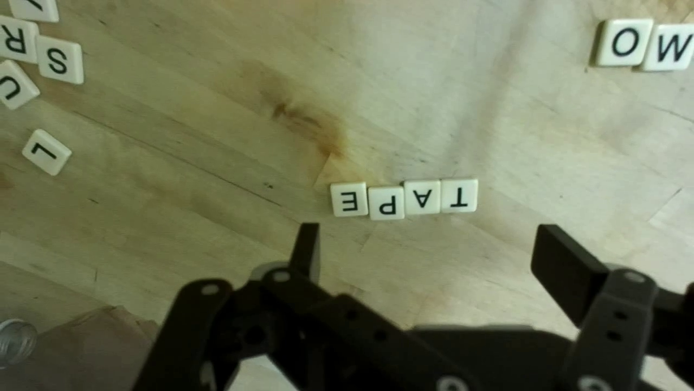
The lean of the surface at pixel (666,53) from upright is 88°.
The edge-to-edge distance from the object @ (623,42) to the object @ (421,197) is 8.6 cm.
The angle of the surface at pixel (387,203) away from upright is 89°.
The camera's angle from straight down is 26°.
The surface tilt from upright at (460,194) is 86°.
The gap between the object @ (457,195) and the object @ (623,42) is 7.2 cm.
